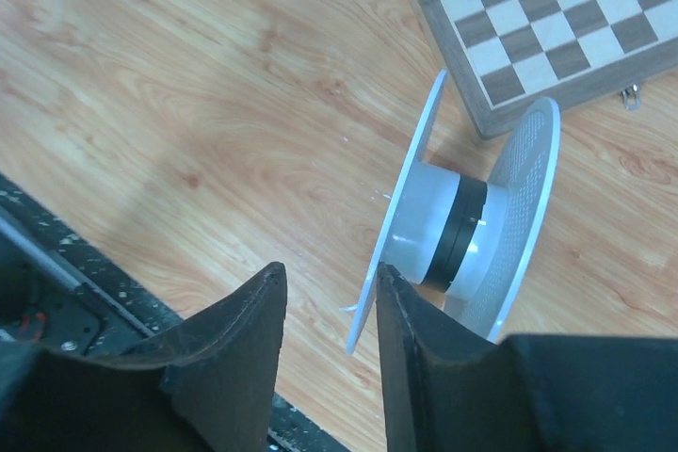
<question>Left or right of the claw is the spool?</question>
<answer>That's right.</answer>
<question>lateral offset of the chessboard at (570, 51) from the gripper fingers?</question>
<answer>Roughly 210 millimetres right.</answer>
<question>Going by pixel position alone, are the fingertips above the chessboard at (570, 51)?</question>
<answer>No.</answer>
